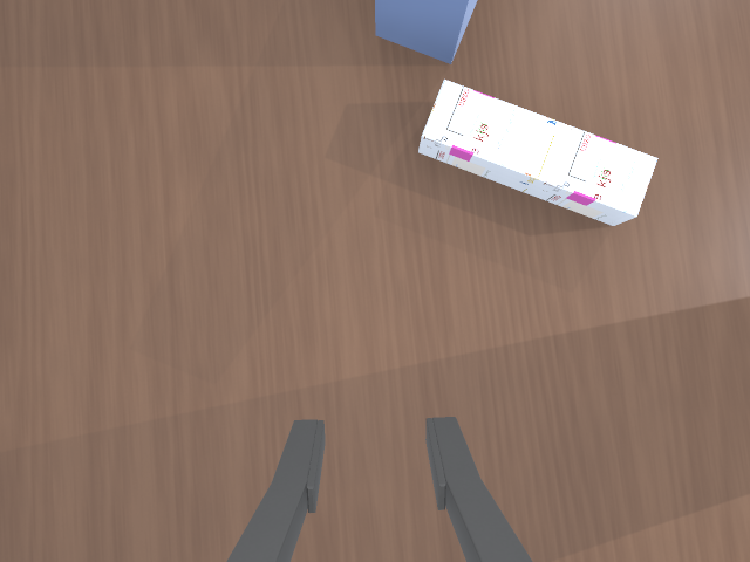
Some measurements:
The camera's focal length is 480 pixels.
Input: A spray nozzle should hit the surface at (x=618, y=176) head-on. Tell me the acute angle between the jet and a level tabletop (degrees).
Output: 90 degrees
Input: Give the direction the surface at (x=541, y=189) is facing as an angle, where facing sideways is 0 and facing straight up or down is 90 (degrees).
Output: 0 degrees
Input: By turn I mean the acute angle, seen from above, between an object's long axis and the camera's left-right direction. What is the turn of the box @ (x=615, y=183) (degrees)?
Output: 22 degrees
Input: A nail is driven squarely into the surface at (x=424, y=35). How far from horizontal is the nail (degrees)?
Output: 0 degrees
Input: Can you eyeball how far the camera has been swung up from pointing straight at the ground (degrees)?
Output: 5 degrees
